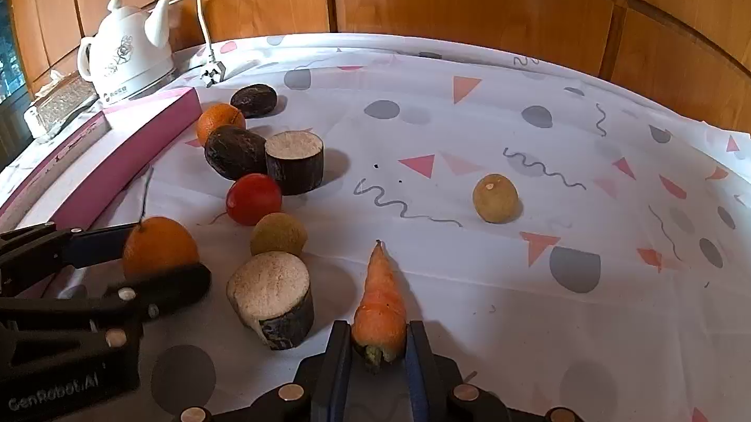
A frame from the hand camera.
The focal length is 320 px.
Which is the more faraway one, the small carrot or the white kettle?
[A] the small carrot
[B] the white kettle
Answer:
B
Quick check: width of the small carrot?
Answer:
0.7 inches.
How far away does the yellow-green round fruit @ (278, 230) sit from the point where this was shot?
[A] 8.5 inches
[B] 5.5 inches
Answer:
B
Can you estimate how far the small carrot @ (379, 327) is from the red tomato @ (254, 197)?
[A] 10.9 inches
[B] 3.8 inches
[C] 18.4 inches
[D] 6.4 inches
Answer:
B
